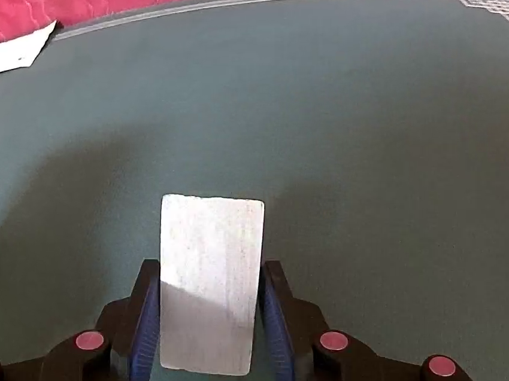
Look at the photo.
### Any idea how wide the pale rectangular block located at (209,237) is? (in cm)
2.9

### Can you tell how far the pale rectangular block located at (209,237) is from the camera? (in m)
0.105

